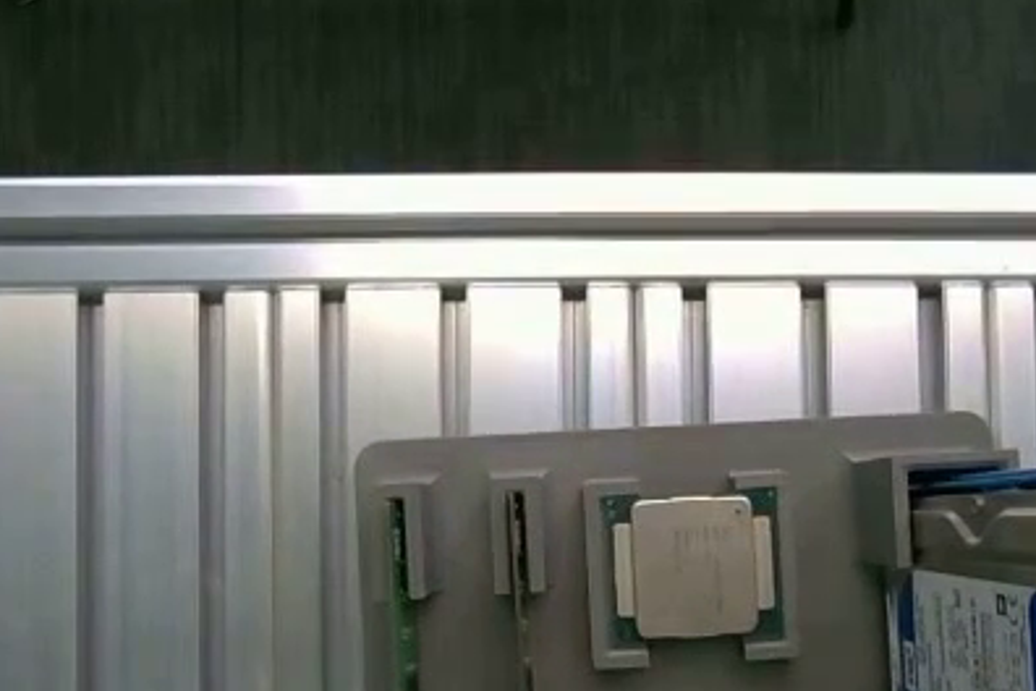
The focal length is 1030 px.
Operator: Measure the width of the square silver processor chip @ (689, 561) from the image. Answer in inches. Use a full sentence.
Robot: The physical width of the square silver processor chip @ (689, 561) comes out to 1.7 in.
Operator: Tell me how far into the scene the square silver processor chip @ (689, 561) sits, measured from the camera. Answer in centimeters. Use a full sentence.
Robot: The square silver processor chip @ (689, 561) lies at roughly 31.9 cm from the camera.
